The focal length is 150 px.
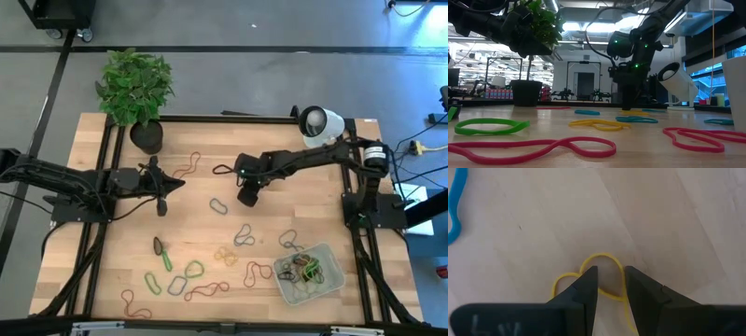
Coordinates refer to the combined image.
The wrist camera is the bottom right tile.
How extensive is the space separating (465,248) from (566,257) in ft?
0.24

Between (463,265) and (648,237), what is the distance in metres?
0.13

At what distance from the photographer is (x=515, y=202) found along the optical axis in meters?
0.10

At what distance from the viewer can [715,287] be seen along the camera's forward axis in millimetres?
101

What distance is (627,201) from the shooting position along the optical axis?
100mm

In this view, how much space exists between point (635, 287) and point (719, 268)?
0.209 ft

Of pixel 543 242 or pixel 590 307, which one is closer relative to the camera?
pixel 590 307

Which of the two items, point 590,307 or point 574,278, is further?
point 574,278

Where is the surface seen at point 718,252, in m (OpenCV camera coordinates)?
(0.081, 0.001, 0.099)

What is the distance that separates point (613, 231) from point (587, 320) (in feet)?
0.19

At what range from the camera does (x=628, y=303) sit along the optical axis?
0.10 meters

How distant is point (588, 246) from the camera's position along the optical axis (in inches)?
4.04

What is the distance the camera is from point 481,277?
107 millimetres

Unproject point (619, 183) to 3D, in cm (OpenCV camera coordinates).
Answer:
(1.5, -4.5, 9.9)

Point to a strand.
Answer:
[607,295]

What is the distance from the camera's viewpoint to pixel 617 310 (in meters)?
0.10

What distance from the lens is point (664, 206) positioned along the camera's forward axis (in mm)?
99

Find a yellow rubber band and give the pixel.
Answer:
[601,256]
